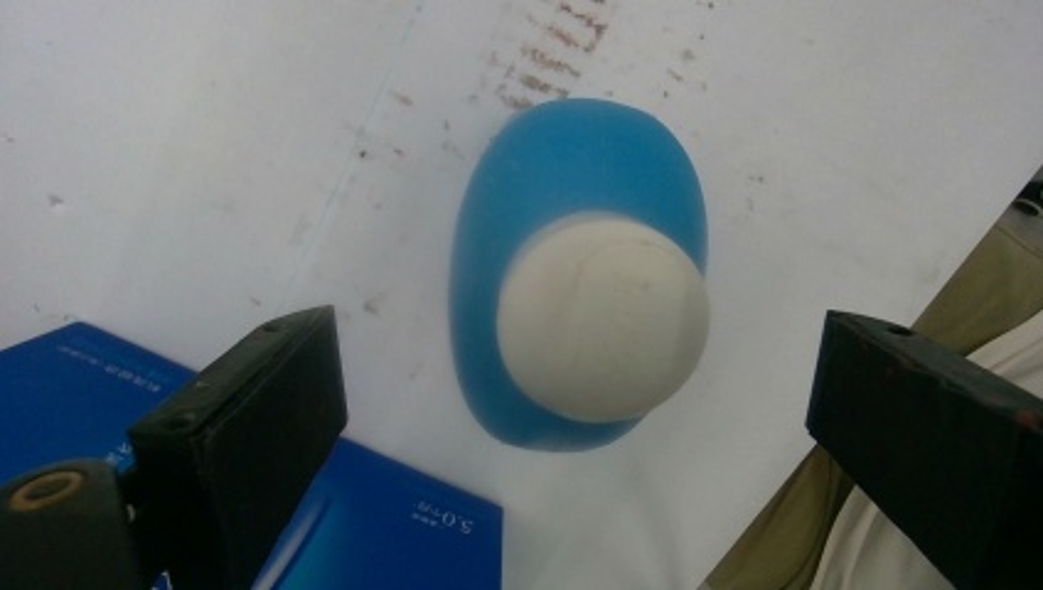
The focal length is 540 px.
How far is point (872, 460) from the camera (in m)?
0.082
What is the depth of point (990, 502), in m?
0.063
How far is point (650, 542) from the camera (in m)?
0.317
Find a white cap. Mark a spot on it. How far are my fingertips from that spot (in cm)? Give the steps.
Where the fingertips would meet: at (566, 331), depth: about 11.4 cm
White cap: at (603, 315), depth: about 7.0 cm
Forward = object depth - fingertip depth = 7.0 - 11.4 = -4.4 cm
Right of the fingertips: about 0.1 cm
Down from the fingertips: about -0.5 cm
Total distance = sqrt(forward^2 + right^2 + down^2) = sqrt((-4.4)^2 + 0.1^2 + (-0.5)^2) = 4.4 cm
